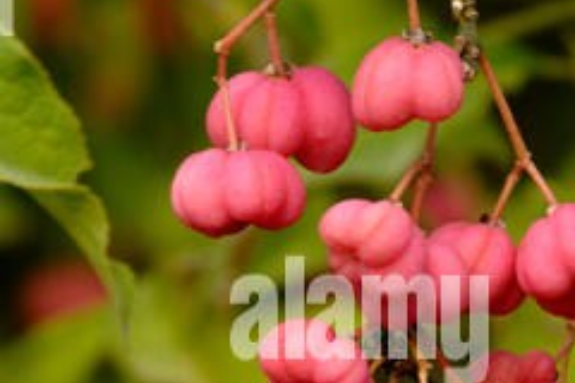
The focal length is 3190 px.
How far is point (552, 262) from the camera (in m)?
0.287
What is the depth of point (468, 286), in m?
0.283
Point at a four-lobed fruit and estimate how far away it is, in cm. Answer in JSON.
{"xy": [288, 116], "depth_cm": 28.8}
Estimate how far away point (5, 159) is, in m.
0.316
